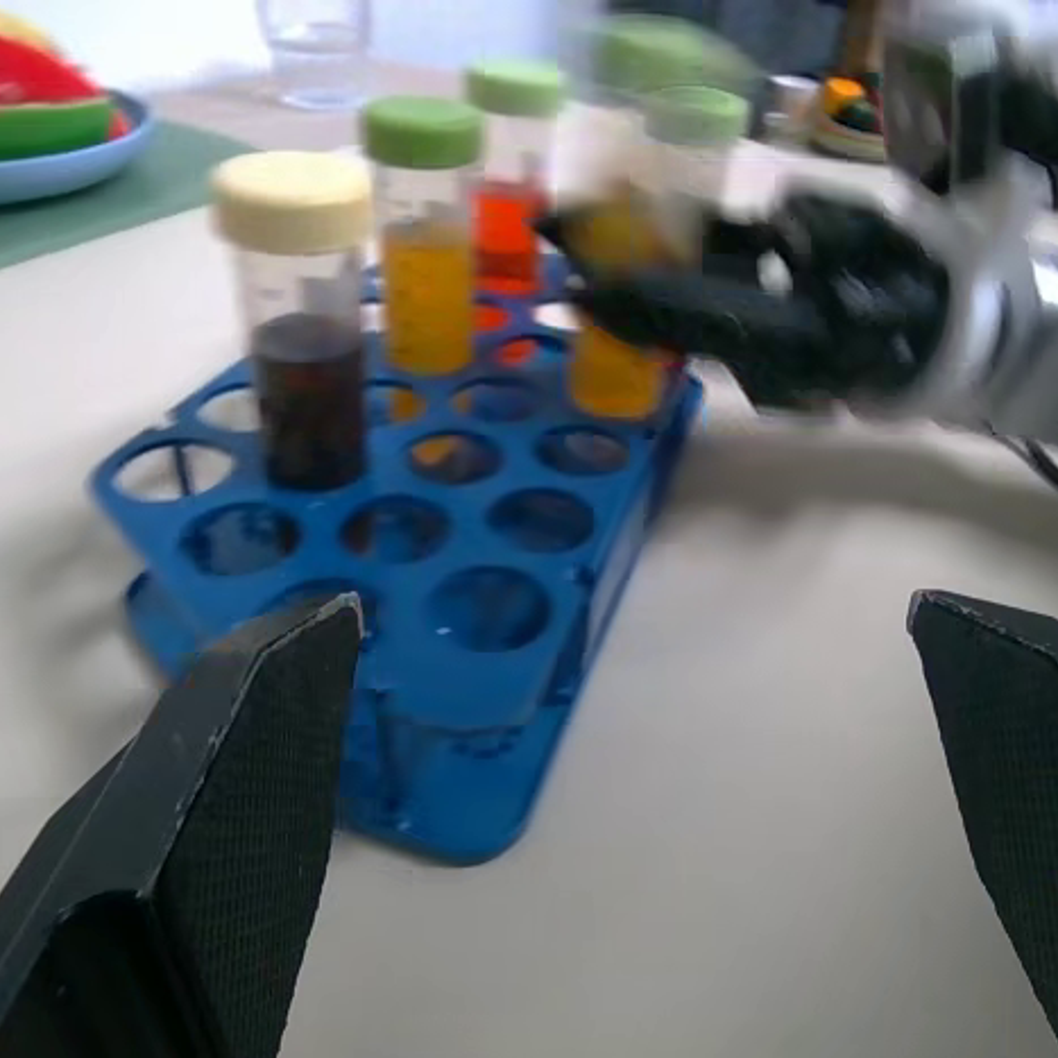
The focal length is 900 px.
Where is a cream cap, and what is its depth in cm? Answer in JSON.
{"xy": [282, 202], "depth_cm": 18.6}
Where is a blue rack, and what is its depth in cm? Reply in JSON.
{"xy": [490, 533], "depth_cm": 22.5}
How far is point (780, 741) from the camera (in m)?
0.233
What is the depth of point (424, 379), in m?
0.285
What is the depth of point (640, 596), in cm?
27.6
